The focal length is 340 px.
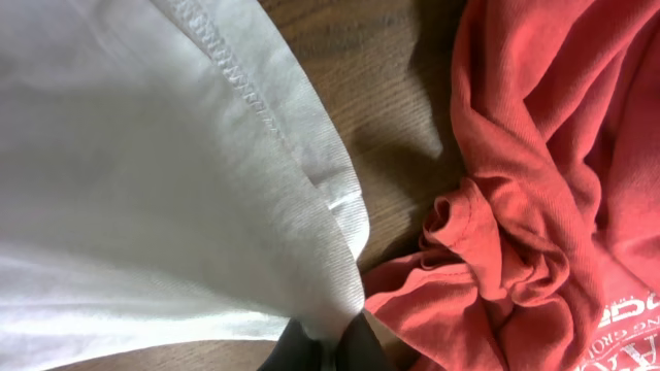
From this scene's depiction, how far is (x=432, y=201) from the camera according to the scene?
156 mm

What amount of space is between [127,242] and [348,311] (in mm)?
98

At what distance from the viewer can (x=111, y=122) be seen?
4.96 inches

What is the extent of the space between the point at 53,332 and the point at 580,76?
0.760 ft

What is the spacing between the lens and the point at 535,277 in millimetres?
127

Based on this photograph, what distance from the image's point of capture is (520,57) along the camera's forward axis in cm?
10.4

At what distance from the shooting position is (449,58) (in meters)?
0.13

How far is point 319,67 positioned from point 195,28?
0.149 ft

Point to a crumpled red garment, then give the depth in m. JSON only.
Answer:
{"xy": [547, 155], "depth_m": 0.121}

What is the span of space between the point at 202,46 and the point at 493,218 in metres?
0.13

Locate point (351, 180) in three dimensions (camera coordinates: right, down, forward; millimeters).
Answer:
(11, -1, 146)

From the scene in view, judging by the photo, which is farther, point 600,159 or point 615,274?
point 615,274

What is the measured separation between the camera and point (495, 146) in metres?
0.12

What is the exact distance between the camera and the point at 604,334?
199 mm

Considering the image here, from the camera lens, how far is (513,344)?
0.526ft

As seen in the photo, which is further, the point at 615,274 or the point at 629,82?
the point at 615,274

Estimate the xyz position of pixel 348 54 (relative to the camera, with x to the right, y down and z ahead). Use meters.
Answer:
(0.008, -0.049, 0.126)
